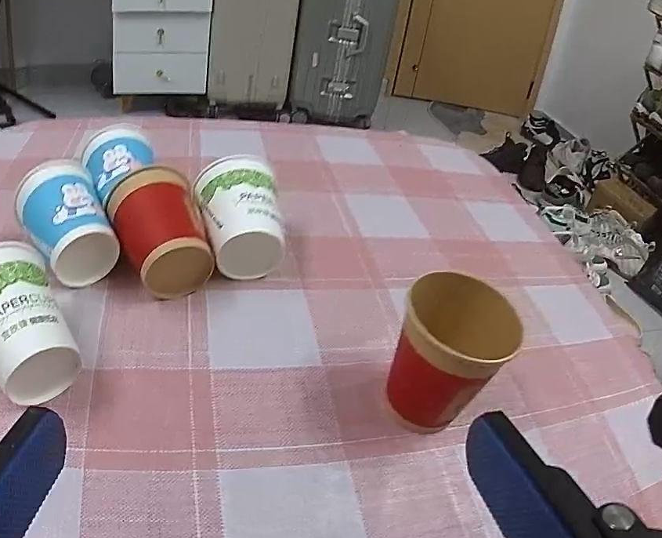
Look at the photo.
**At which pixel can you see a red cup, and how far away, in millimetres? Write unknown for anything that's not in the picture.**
(450, 363), 274 millimetres

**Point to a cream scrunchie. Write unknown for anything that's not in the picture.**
unknown

